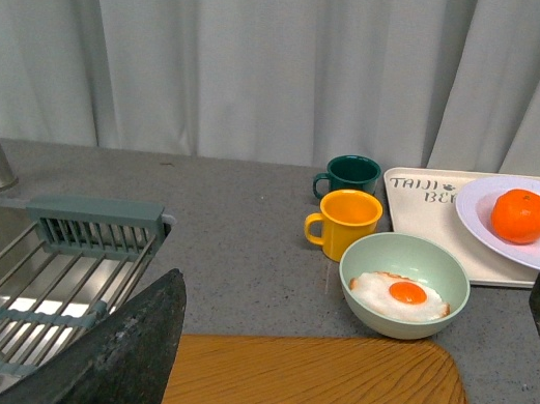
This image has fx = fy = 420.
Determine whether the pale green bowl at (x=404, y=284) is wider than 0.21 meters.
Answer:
nope
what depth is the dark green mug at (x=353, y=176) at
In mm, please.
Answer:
around 618 millimeters
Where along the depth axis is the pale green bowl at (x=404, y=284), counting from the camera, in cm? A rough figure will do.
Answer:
around 46 centimeters
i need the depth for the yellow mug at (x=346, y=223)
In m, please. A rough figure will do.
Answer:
around 0.49 meters
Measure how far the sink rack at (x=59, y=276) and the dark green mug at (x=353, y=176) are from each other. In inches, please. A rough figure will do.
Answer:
around 17 inches
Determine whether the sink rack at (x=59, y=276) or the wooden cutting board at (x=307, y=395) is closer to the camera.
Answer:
the wooden cutting board
